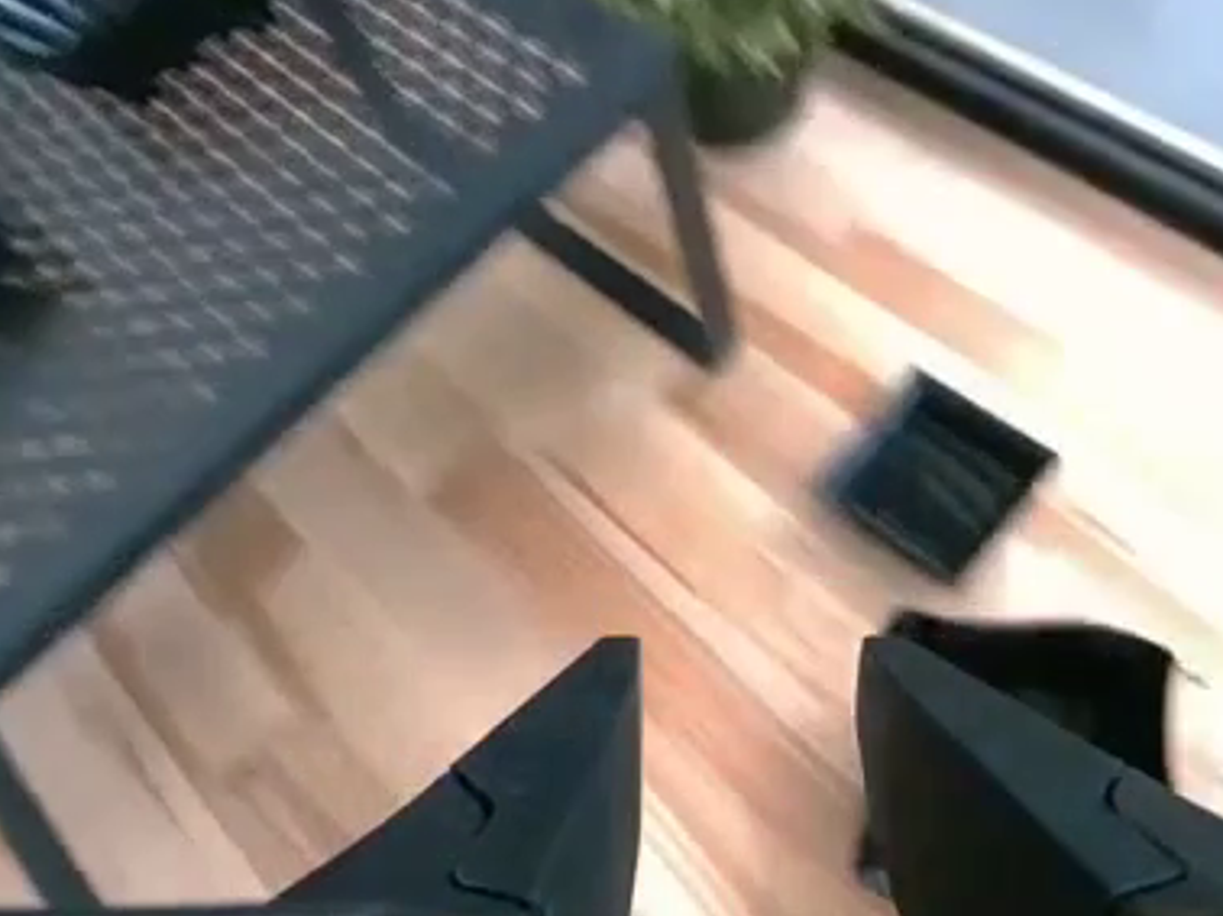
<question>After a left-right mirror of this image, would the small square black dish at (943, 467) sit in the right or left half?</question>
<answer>left</answer>
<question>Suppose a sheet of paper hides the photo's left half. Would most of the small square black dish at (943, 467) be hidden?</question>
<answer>no</answer>
